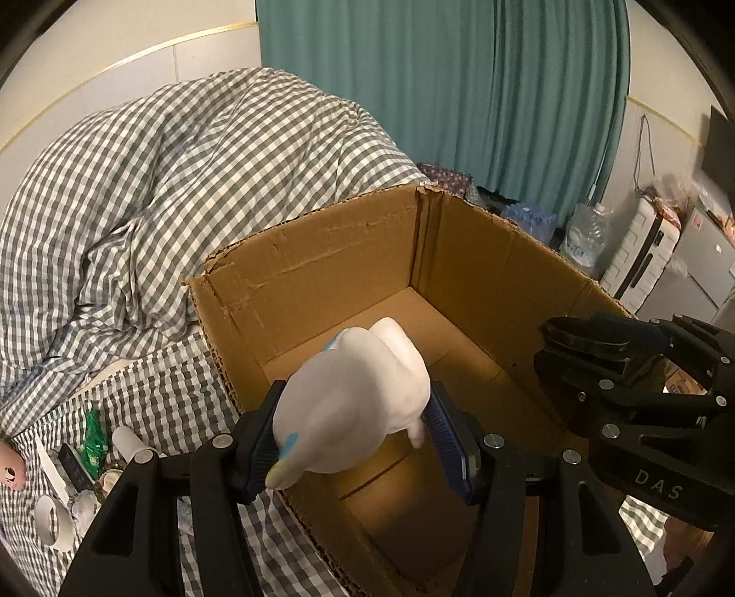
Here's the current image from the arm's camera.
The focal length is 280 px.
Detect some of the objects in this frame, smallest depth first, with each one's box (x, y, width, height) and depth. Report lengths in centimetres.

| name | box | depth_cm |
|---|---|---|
| brown cardboard box | [189, 186, 436, 411] | 26.1 |
| clear plastic bottle | [560, 203, 51, 74] | 109.6 |

